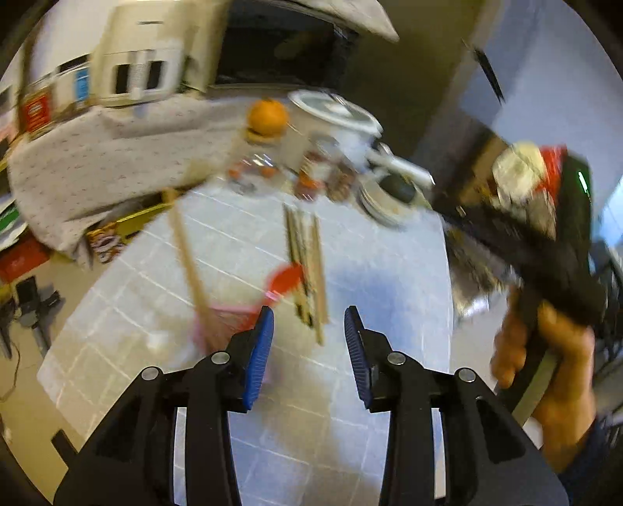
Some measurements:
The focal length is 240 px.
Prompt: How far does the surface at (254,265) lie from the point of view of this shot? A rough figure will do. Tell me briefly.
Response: It's about 38 cm away.

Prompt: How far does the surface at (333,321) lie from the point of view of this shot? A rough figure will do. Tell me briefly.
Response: It's about 36 cm away.

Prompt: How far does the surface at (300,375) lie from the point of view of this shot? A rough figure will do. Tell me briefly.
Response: It's about 29 cm away.

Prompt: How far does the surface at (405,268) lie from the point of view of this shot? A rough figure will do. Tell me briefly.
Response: It's about 48 cm away.

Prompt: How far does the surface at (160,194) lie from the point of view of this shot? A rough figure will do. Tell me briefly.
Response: It's about 56 cm away.

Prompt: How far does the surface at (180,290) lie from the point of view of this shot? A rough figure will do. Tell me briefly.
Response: It's about 31 cm away.

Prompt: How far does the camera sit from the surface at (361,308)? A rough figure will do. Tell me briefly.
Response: Its depth is about 39 cm.

